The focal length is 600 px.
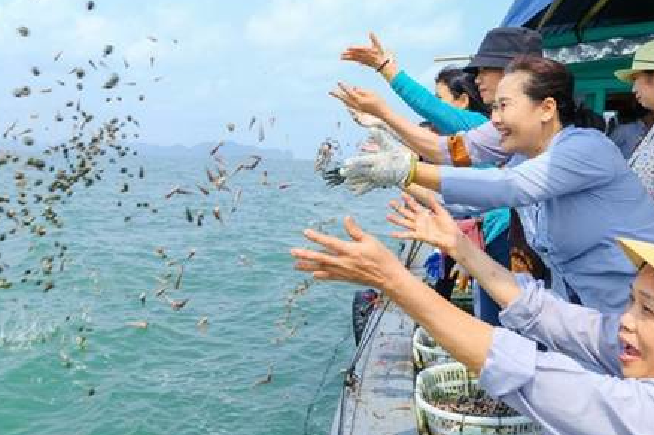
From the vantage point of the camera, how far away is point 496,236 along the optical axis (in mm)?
4475

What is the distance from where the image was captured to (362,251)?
1.75 metres

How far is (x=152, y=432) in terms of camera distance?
25.9ft

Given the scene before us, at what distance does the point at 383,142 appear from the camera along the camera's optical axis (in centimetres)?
306

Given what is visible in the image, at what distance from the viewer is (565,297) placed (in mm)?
2989

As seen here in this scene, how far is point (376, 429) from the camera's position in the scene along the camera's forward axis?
163 inches

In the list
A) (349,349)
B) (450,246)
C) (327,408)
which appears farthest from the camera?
(349,349)

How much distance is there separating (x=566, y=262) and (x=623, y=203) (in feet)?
1.17

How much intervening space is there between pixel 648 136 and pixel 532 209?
42.8 inches

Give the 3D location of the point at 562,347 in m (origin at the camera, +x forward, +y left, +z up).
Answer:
(2.34, -0.91, -0.50)

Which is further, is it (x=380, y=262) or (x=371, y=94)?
(x=371, y=94)

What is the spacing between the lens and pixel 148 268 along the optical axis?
61.1ft

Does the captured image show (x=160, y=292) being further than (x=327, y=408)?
Yes

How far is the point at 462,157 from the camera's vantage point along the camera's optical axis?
338 centimetres

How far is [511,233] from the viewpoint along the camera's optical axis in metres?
4.11

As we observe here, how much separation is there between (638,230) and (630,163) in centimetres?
127

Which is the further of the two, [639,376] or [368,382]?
[368,382]

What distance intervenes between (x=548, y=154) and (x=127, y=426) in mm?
7334

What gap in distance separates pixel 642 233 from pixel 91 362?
10.1 meters

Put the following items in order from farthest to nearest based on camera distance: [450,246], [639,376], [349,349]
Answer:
[349,349] → [450,246] → [639,376]

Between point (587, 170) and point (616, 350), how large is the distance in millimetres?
732

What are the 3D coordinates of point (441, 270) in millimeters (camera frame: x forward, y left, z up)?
(5531, -1054, -485)

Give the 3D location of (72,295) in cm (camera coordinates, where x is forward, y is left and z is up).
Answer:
(1532, 662, -203)
